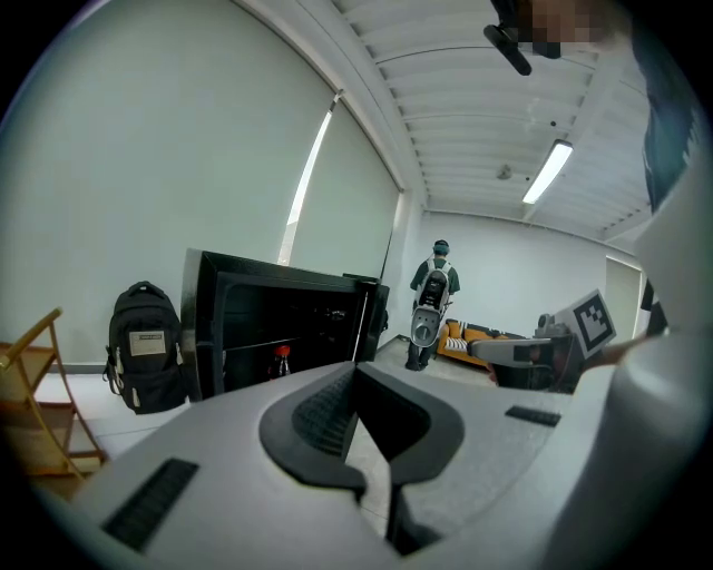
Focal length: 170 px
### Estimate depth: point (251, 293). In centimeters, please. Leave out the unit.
50.2

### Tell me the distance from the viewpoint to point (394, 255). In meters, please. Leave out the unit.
2.617

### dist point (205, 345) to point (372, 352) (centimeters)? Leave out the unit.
40.4

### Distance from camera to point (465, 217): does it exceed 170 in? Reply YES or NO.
NO

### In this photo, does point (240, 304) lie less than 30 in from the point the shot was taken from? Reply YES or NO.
YES

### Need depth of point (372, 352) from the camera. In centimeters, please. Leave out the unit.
46.5

